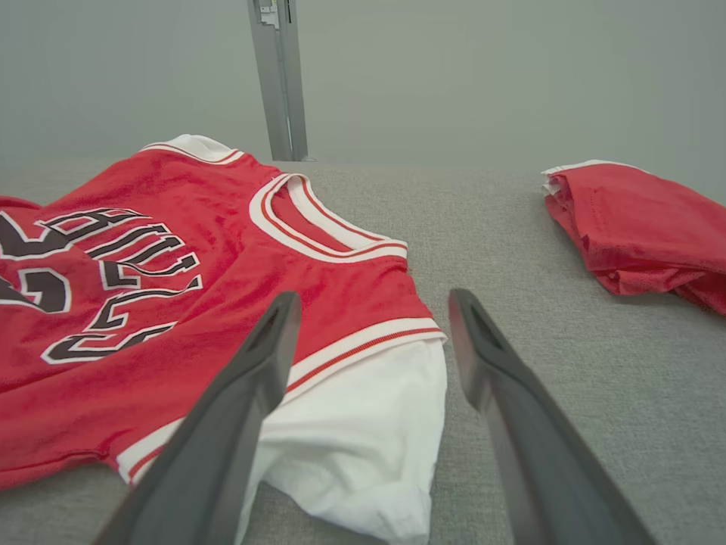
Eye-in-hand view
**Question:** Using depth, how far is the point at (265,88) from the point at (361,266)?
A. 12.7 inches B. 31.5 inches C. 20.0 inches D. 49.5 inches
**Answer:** C. 20.0 inches

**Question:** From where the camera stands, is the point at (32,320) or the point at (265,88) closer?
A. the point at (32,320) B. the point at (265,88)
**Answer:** A. the point at (32,320)

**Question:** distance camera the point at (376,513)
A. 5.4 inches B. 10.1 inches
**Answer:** A. 5.4 inches

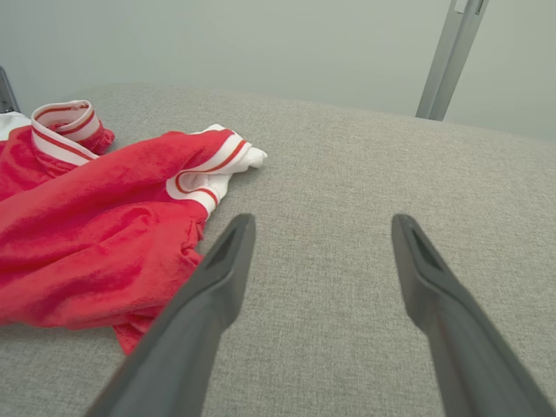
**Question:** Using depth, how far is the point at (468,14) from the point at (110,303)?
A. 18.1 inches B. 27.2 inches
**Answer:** B. 27.2 inches

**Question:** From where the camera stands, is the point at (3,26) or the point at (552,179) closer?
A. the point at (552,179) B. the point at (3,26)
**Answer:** A. the point at (552,179)

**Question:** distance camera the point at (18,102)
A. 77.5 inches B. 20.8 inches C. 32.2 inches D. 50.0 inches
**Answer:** C. 32.2 inches

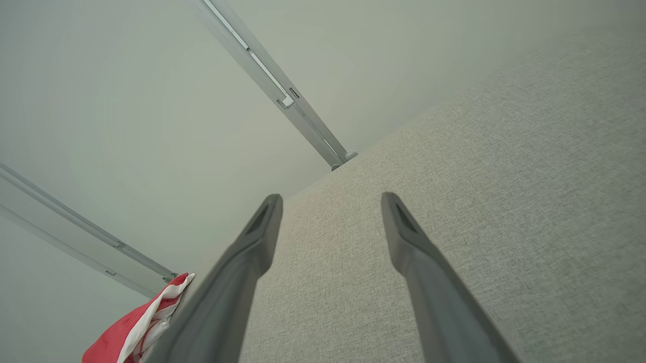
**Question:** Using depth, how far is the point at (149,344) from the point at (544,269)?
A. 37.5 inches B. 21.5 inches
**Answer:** B. 21.5 inches

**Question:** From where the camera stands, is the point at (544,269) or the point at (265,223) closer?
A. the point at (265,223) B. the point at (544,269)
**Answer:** A. the point at (265,223)

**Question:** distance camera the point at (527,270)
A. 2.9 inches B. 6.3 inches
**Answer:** B. 6.3 inches

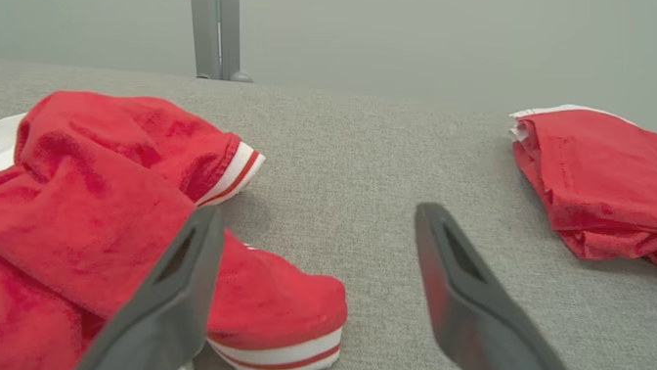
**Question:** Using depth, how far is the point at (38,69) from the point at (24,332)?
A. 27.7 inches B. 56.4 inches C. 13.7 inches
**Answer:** C. 13.7 inches

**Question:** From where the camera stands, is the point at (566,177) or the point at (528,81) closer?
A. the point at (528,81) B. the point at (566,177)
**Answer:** B. the point at (566,177)

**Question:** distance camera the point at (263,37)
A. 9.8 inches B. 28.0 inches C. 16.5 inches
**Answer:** B. 28.0 inches

